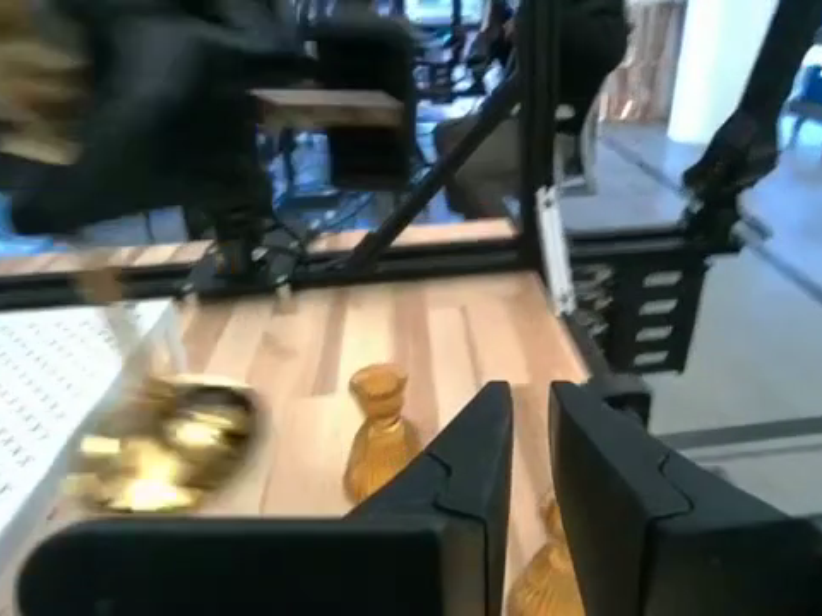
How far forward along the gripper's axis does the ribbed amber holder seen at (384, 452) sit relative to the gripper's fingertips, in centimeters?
~26.2 centimeters.
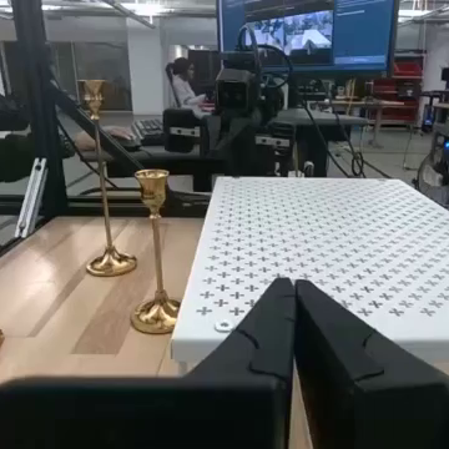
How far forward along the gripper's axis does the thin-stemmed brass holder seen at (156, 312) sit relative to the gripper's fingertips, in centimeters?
~27.3 centimeters.
